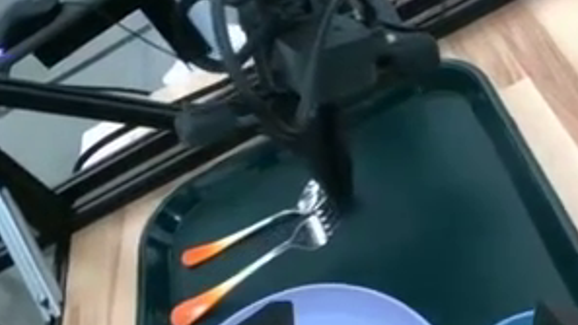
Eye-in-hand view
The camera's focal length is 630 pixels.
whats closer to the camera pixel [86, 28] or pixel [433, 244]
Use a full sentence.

Comparing pixel [86, 28] with pixel [433, 244], the nearer to the camera is pixel [433, 244].

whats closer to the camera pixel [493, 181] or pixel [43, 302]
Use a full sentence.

Comparing pixel [493, 181] with pixel [43, 302], the nearer to the camera is pixel [493, 181].

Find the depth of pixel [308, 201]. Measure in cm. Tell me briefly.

The camera is separated from pixel [308, 201] by 56.5 centimeters.

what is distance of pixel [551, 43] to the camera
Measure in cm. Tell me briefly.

Pixel [551, 43] sits 55.4 centimeters from the camera.

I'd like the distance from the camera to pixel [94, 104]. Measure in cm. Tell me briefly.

The photo places pixel [94, 104] at a depth of 63.7 centimeters.

